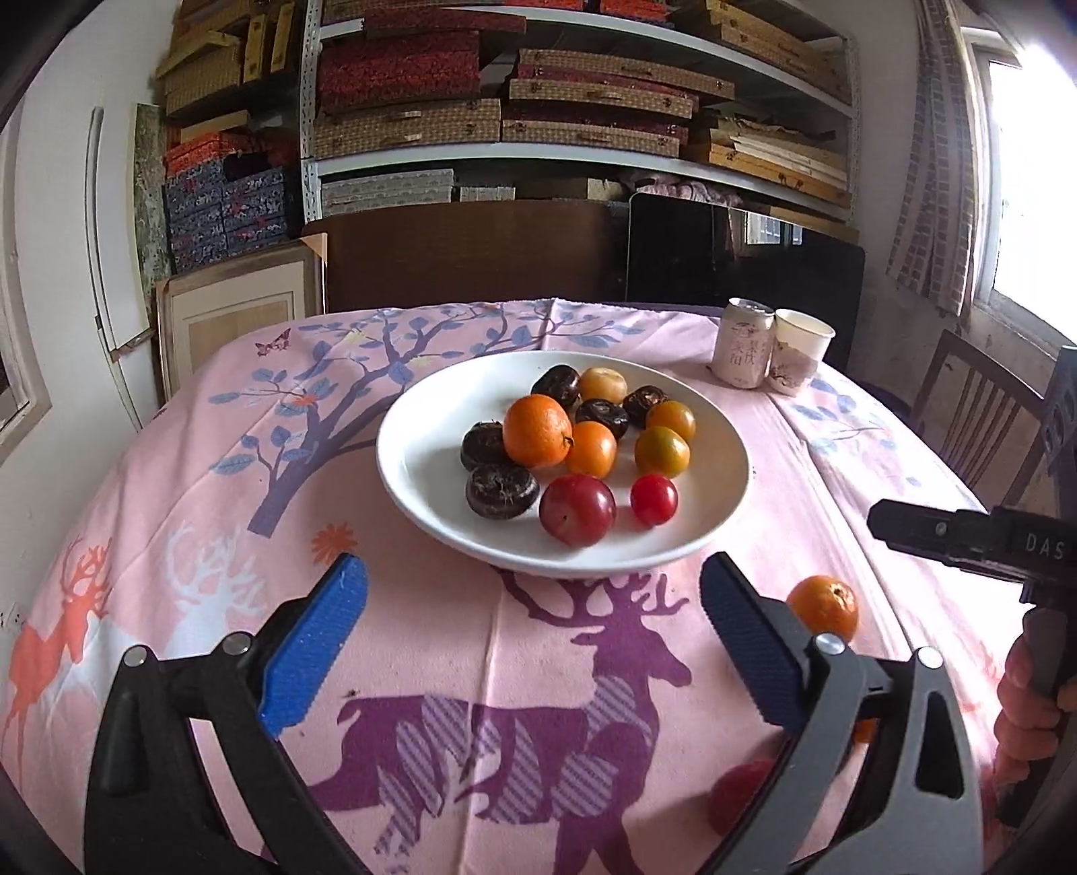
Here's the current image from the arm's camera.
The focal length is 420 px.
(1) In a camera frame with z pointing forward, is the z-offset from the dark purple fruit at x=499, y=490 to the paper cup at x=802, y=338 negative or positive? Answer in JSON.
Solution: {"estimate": "positive"}
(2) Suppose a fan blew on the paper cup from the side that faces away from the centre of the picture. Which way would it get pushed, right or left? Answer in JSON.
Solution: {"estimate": "left"}
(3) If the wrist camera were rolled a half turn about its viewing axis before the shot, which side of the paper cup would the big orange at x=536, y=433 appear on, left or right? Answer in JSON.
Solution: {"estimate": "right"}
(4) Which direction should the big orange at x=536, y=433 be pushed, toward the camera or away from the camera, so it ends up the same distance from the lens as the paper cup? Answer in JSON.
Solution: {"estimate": "away from the camera"}
